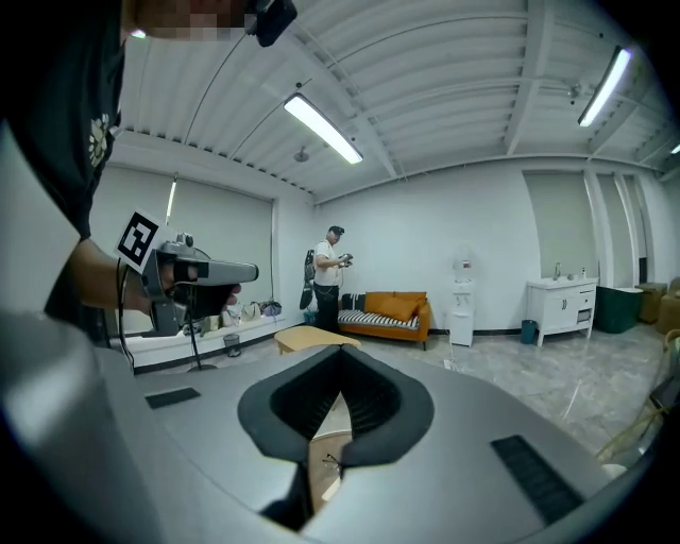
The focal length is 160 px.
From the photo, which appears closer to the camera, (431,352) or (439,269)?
(431,352)

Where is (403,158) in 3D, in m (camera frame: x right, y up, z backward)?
(1.110, 1.890, -2.366)

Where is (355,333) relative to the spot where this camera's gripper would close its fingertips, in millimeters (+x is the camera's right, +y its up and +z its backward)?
(289, -1017, -2485)

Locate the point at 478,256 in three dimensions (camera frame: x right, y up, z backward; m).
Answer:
(2.152, 0.190, -2.037)

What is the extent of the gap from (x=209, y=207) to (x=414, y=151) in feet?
11.323

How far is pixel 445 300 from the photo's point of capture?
2.328m

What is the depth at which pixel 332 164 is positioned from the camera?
2575 mm

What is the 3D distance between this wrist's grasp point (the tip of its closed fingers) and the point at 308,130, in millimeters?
2535

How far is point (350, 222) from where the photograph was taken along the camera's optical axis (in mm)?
3336

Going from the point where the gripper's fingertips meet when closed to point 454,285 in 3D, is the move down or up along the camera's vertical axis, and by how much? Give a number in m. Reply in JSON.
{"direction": "down", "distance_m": 0.181}

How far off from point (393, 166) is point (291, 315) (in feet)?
11.295

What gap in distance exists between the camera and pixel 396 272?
9.174ft

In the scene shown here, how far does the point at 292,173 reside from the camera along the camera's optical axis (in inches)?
109.38

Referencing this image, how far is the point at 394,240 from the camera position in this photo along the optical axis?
281.7 centimetres

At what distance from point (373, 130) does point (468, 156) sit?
1.610 m

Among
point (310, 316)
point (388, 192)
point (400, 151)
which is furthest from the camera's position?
point (310, 316)

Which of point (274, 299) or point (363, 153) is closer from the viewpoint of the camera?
point (363, 153)

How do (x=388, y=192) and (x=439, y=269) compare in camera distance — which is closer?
(x=439, y=269)

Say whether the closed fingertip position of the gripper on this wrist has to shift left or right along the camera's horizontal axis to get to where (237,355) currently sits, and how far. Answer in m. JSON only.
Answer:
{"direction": "left", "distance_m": 1.501}

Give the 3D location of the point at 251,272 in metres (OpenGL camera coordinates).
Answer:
(-0.117, -0.005, -0.203)

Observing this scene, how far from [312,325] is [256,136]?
3483mm

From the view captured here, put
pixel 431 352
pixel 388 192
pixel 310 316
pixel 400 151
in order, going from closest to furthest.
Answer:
pixel 431 352 → pixel 400 151 → pixel 388 192 → pixel 310 316

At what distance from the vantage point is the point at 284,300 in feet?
10.097

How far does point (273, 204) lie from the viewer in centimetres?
313.2

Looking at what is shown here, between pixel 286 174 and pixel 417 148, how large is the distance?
7.720 feet

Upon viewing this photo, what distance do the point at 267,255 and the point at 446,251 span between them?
10.686ft

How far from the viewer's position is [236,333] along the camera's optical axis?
224.0 cm
